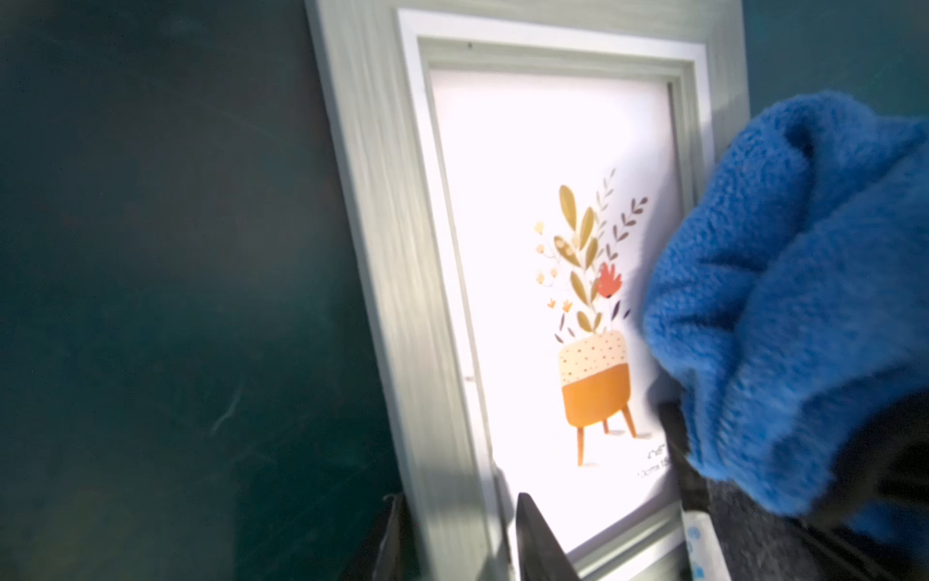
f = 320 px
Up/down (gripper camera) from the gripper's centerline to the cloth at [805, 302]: up
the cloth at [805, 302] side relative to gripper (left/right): right
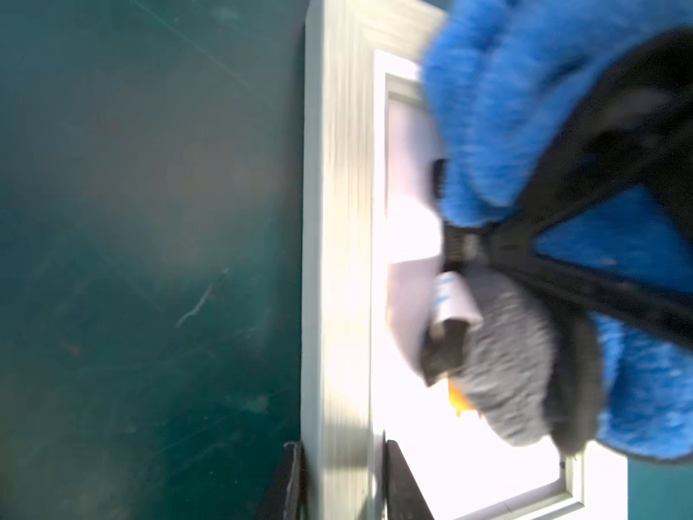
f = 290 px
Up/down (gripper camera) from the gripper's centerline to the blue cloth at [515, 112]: up
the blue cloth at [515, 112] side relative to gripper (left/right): right
